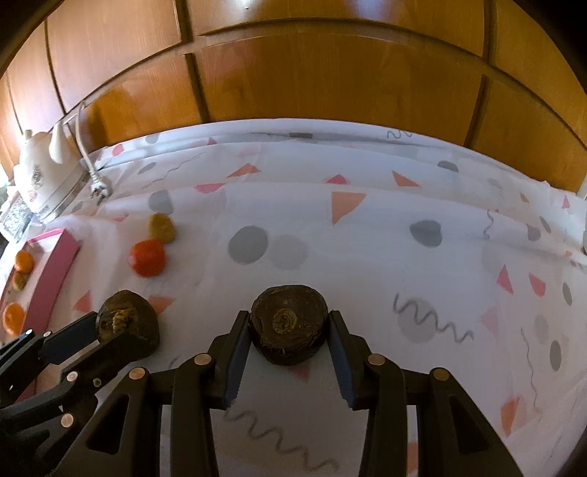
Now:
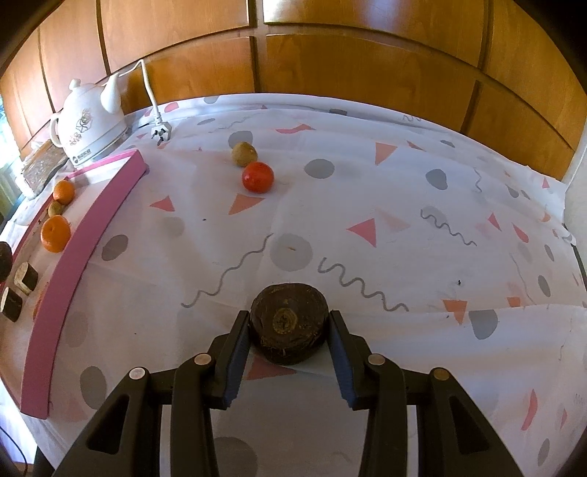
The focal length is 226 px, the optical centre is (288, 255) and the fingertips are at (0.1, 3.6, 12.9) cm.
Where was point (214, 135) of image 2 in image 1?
[144, 193]
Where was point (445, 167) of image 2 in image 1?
[441, 213]
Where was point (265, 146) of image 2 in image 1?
[187, 216]
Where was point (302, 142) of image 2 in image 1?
[231, 204]
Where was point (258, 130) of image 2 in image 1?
[182, 188]
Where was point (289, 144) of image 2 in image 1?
[215, 208]
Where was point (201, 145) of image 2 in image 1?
[127, 211]
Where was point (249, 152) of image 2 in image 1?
[159, 230]
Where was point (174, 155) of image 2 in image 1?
[102, 225]
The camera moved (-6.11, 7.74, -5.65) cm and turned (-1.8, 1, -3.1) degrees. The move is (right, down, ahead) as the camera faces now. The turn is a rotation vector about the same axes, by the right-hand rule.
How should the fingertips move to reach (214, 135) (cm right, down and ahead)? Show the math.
In image 1: (144, 193)
Lens distortion: too large to triangulate
Depth by eye ≈ 24.3 cm
Right of the camera ≈ -9.2 cm
Down from the camera ≈ -15.1 cm
Offset = (right, down, depth) − fingertips = (-9.2, -15.1, 24.3) − (0.1, 3.6, 12.9) = (-9.3, -18.7, 11.4) cm
Between the fingers? no
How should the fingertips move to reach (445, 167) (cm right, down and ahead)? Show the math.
In image 1: (441, 213)
Lens distortion: too large to triangulate
Depth by eye ≈ 20.4 cm
Right of the camera ≈ 18.6 cm
Down from the camera ≈ -10.5 cm
Offset = (right, down, depth) − fingertips = (18.6, -10.5, 20.4) − (0.1, 3.6, 12.9) = (18.5, -14.1, 7.5) cm
Between the fingers? no
